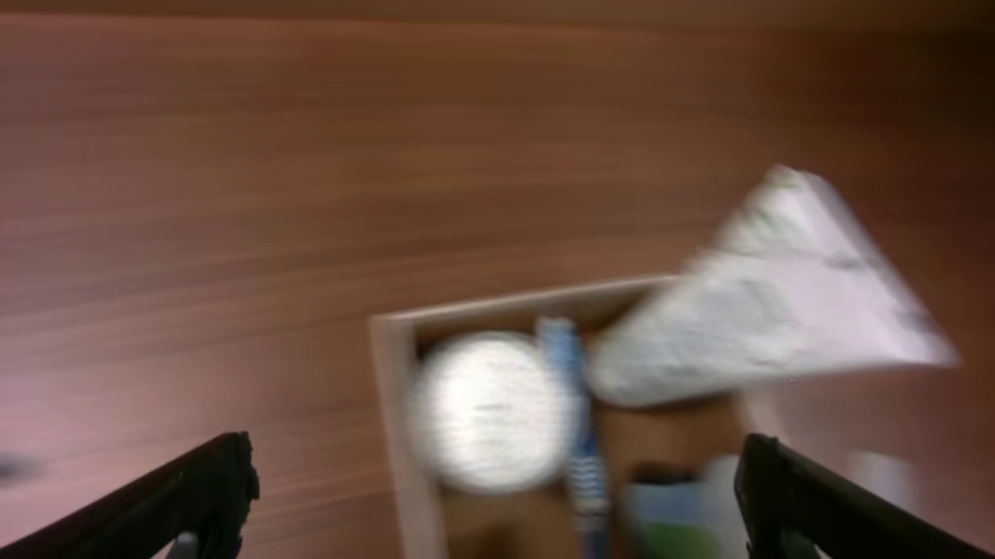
If something is placed just right of the white tube near (789, 305) in the picture, is it on the side of the white tube near (789, 305) that faces the toothbrush near (557, 331)? no
A rope from the camera is just long enough to reach the toothbrush near (557, 331). Would it reach the white tube near (789, 305) too? yes
Someone ordered these by distance from the lens, farthest first: the white tube near (789, 305), then the toothbrush near (557, 331). Is that correct or wrong? wrong
In which direction, rightward or leftward from the camera, would a sideways sweep of the white tube near (789, 305) bring it into contact with the toothbrush near (557, 331)? leftward
